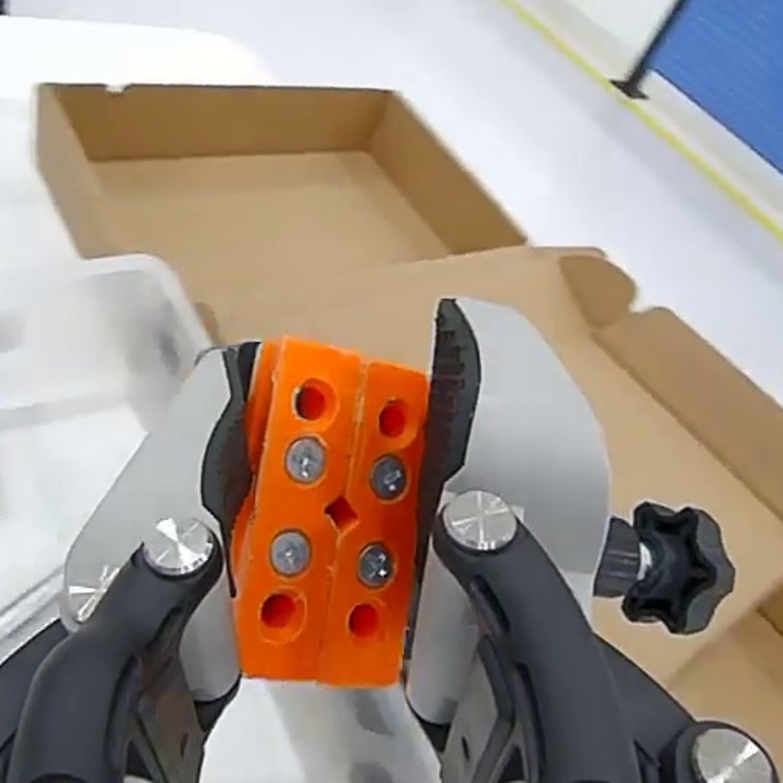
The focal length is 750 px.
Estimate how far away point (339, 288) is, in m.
0.47
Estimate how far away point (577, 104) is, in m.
2.60
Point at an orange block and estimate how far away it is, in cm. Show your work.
Position in the image: (324, 559)
Edge pixels: (312, 679), (345, 353)
Size in pixels = √((345 − 312)² + (679 − 353)²) = 328 px
Physical size ≈ 5.1 cm
Distance = focal length × physical size ÷ size in pixels = 750 × 5.1 ÷ 328 = 11.7 cm
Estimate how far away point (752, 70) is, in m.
2.53
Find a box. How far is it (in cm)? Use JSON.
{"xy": [249, 184], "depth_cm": 61.3}
